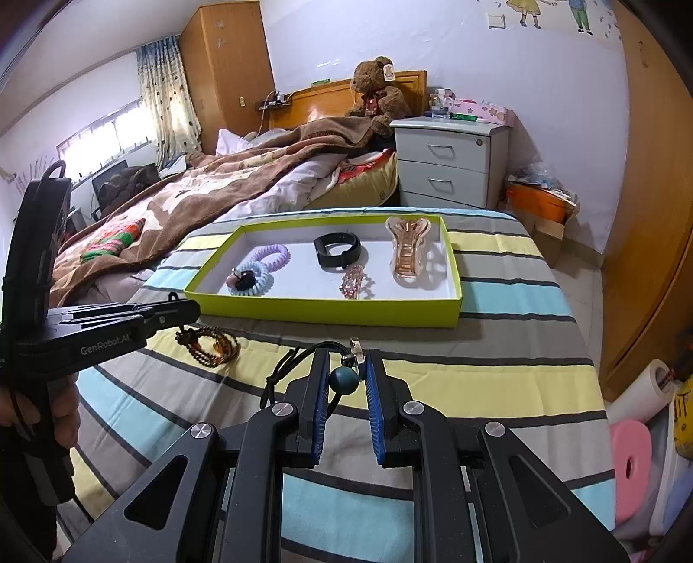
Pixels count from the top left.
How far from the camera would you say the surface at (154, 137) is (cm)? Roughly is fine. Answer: 179 centimeters
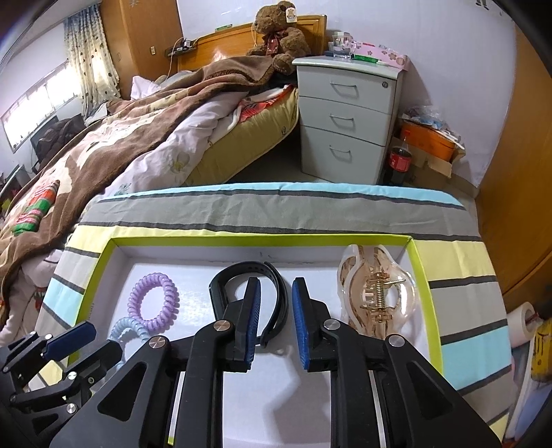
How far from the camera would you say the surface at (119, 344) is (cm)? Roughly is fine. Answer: 13 centimeters
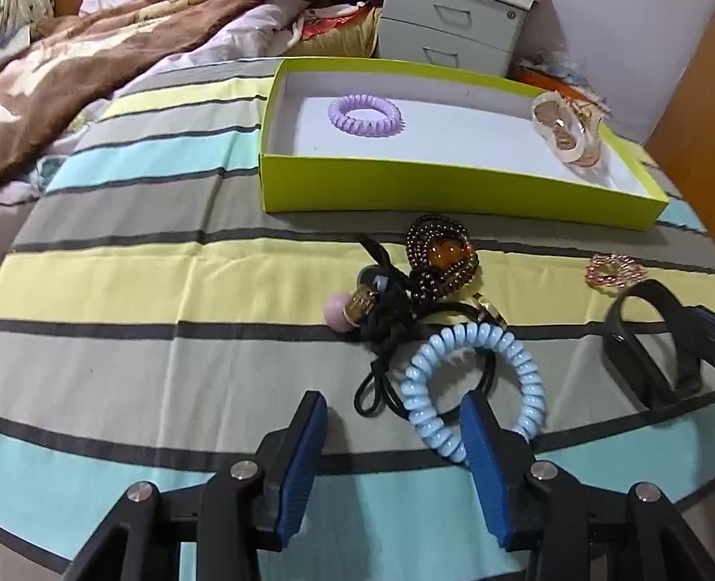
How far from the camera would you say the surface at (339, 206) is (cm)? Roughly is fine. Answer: 18 centimeters
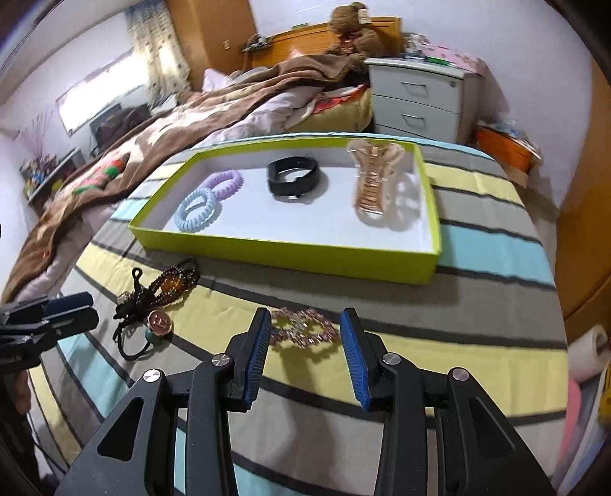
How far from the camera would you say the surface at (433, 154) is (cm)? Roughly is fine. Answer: 24 centimeters
